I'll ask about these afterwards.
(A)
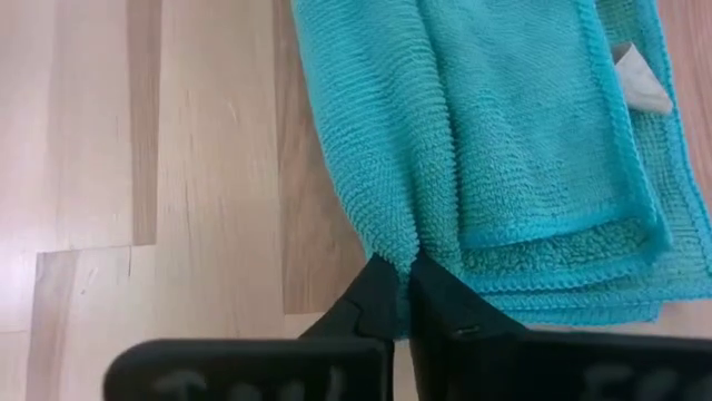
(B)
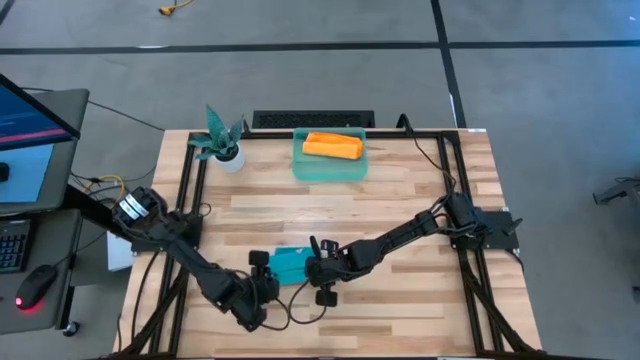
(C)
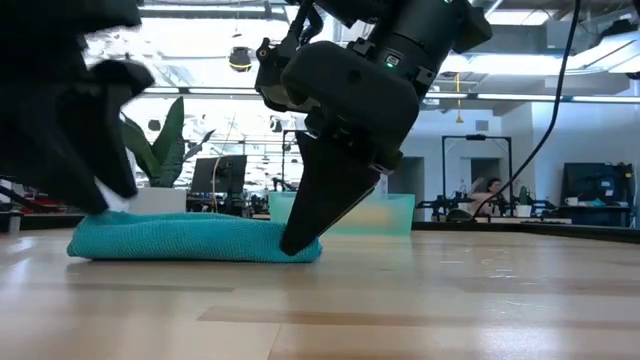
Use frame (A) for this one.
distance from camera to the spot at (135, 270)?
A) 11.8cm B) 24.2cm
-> A
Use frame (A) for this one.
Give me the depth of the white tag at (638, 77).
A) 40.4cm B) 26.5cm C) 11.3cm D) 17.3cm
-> C
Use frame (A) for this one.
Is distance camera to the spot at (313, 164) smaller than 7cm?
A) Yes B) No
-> B
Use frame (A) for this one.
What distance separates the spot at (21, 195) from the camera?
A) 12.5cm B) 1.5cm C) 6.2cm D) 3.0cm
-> A
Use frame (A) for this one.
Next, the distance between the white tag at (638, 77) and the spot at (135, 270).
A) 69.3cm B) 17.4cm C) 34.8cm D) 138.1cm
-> B
